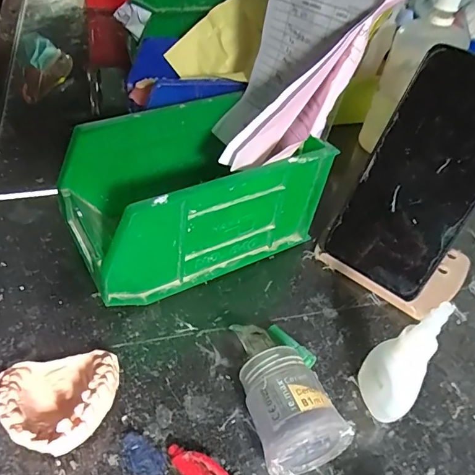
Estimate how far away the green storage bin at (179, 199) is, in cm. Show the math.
Endpoints: (79, 250), (337, 148)
Actual span ~ 20.4 cm
Apparent span = sqrt((337 - 79)**2 + (250 - 148)**2) = 277 px
Focal length ~ 430 px
Depth = focal length * actual span / apparent span = 430 * 20.4 / 277 = 31.7 cm
